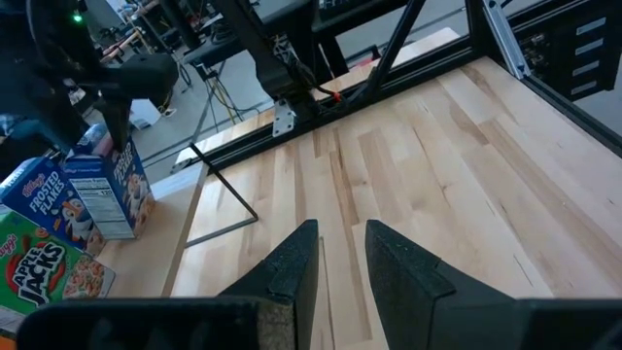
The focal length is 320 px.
What distance is the blue cereal box at pixel (104, 170) from the camera at?
Answer: 32 centimetres
What distance is the green cereal box at pixel (52, 273) from the camera at?
Answer: 30 centimetres
Should the hand be moved left or right to match up with the blue cereal box at pixel (104, 170)?
Answer: left
Homework: in the wrist camera image, how far above or below the gripper axis is the green cereal box at pixel (52, 273)?
Answer: 13 centimetres down
How much left-right adjustment before the fingers are lined up with the green cereal box at pixel (52, 273)?
Answer: 26 centimetres left
